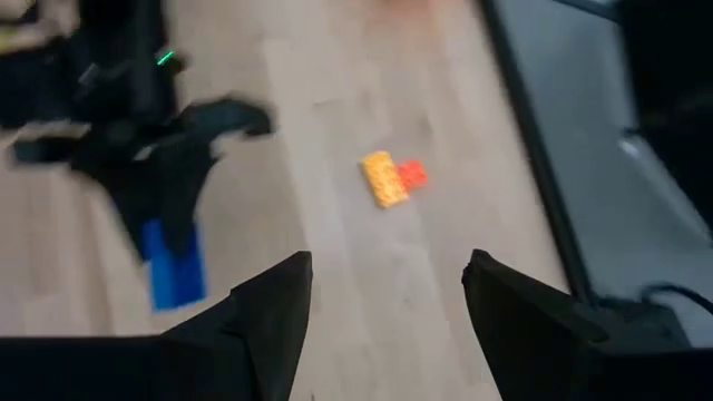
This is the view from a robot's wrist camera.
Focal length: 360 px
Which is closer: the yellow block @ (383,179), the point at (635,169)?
The yellow block @ (383,179)
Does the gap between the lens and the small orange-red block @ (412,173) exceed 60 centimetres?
No
